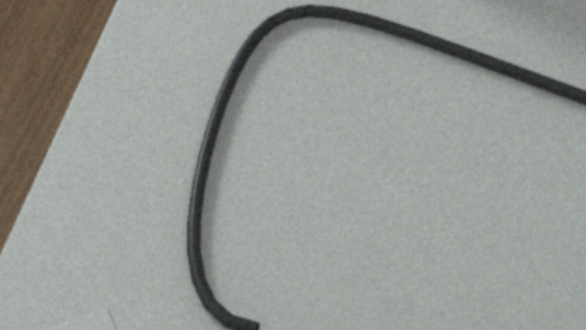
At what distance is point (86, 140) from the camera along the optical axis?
22.86 inches

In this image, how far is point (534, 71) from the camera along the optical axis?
1.921 feet

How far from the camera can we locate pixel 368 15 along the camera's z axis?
0.613 m

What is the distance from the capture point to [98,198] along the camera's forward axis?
1.833 ft

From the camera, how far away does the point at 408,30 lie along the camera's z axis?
23.83 inches

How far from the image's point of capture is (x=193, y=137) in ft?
1.897

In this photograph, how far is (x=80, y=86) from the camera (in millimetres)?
603
